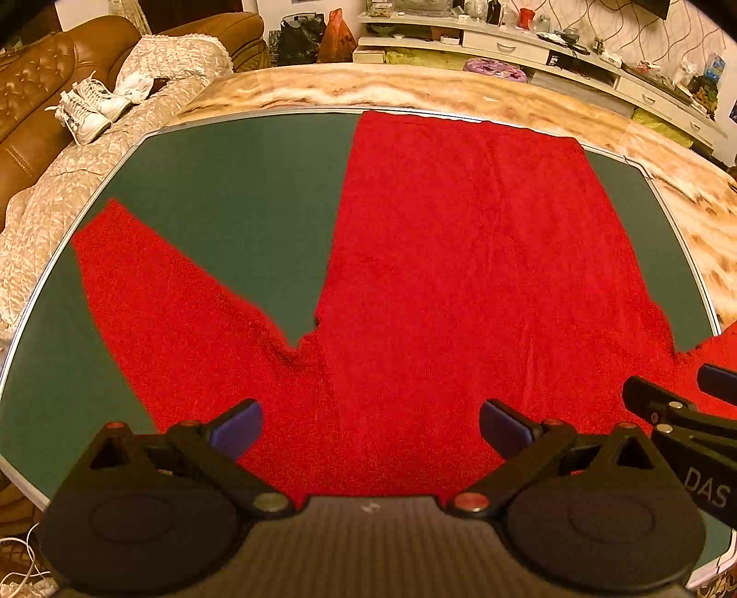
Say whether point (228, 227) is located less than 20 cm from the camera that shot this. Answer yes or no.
no
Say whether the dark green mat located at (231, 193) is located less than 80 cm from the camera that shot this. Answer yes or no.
yes
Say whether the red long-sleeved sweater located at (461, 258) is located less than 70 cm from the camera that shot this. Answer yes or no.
yes
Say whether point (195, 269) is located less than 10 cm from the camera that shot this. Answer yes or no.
no
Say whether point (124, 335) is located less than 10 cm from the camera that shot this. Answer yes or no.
no
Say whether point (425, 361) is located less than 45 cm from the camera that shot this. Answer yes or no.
yes
